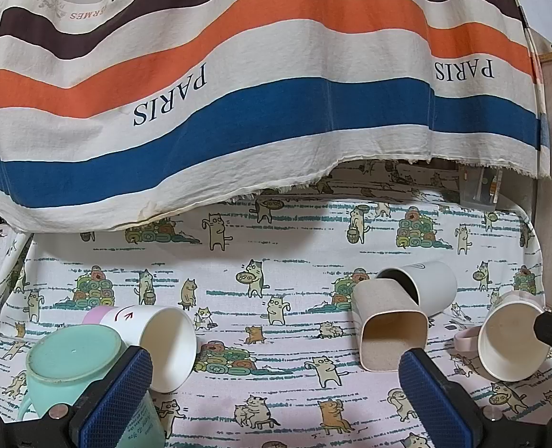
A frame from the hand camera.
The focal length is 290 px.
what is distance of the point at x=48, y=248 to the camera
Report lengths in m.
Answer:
0.366 meters from the camera.
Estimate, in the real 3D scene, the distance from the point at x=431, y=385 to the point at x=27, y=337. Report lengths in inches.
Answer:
It's about 20.4 inches.
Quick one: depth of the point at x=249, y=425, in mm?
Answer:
I'd estimate 191 millimeters.
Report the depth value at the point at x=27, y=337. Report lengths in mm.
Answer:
It's roughly 314 millimeters from the lens.
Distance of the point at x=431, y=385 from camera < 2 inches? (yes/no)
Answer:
no
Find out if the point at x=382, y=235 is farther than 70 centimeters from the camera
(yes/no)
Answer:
no
